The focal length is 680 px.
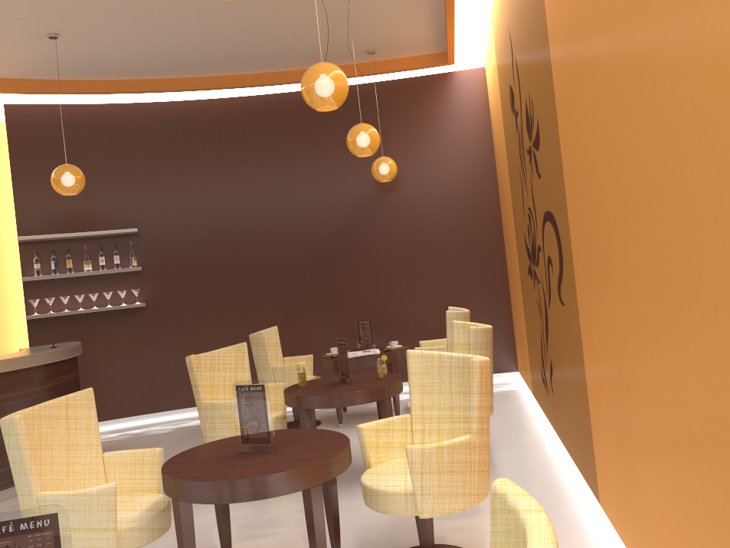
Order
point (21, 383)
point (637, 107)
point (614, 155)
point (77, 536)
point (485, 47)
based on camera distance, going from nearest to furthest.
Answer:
1. point (637, 107)
2. point (614, 155)
3. point (77, 536)
4. point (21, 383)
5. point (485, 47)

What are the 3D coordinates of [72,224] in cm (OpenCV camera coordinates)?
(-338, -57, 786)

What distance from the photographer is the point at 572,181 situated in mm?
3372

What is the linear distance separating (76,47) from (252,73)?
2.07 m

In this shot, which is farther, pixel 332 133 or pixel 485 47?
pixel 332 133

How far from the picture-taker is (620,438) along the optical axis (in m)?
2.91

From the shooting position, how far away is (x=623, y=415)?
2807 mm

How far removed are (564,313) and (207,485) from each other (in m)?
2.37

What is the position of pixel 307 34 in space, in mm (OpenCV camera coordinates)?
(-595, -2484, 7035)

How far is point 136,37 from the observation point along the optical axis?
6652mm

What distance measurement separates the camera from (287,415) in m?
7.58

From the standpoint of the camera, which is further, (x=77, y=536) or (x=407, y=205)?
(x=407, y=205)

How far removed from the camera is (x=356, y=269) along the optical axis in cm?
835

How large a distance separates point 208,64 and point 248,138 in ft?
3.37

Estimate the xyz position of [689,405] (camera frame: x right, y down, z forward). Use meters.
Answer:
(0.94, 0.38, 1.95)

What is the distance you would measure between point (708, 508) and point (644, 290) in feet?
2.37

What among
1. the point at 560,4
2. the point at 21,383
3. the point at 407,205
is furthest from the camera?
the point at 407,205

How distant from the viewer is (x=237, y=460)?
308 cm

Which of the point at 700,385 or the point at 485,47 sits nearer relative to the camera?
the point at 700,385

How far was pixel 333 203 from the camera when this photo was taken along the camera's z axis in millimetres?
8360

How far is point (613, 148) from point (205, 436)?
3609mm

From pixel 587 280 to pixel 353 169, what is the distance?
5382 mm

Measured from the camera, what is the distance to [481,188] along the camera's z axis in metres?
8.21
